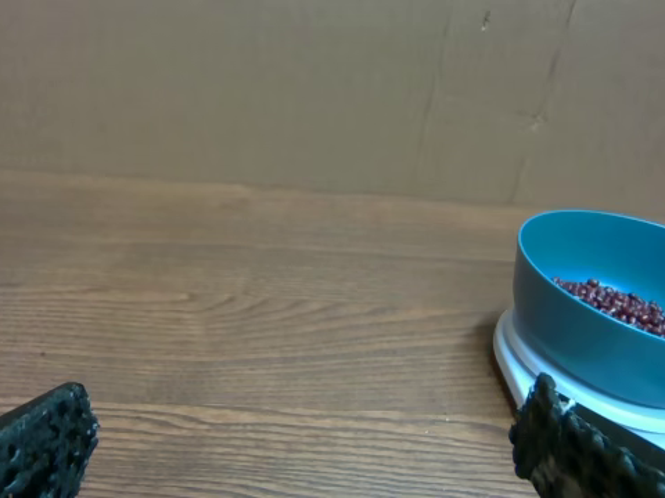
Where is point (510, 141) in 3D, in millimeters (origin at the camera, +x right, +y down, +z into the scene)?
(238, -144, 611)

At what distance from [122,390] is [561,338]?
28.6cm

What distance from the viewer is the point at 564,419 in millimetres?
85

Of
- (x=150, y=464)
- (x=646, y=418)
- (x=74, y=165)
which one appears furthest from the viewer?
(x=74, y=165)

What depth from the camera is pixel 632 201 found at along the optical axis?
665 millimetres

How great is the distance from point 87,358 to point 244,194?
1.034 feet

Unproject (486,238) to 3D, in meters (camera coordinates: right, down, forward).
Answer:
(0.185, -0.012, 0.548)

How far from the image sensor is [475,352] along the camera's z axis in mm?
370

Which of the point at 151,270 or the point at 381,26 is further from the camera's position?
the point at 381,26

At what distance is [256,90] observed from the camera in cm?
56.1

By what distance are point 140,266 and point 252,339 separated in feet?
0.49

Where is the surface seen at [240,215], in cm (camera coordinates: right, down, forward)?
(-11.0, -4.0, 53.4)

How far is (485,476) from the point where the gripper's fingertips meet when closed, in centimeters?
22.8

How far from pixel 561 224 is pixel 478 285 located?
108mm

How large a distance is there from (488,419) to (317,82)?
0.43 meters

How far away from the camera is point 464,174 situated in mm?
630

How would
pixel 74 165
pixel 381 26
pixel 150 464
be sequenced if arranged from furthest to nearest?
pixel 74 165, pixel 381 26, pixel 150 464

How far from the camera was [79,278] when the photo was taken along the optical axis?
0.40 meters

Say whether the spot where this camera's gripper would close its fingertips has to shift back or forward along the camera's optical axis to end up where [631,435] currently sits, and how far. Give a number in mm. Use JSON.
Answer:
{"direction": "back", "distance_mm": 22}

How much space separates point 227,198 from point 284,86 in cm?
15.8

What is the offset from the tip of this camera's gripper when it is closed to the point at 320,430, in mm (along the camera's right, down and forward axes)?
(-3, 83, 193)

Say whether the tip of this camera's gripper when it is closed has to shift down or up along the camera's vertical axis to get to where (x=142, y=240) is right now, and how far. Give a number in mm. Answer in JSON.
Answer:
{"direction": "up", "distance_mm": 43}

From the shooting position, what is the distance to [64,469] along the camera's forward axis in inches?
3.31

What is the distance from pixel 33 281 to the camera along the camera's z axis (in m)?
0.39

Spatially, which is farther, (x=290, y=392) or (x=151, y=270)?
(x=151, y=270)

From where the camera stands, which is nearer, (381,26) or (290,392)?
(290,392)

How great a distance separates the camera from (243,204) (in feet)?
1.84
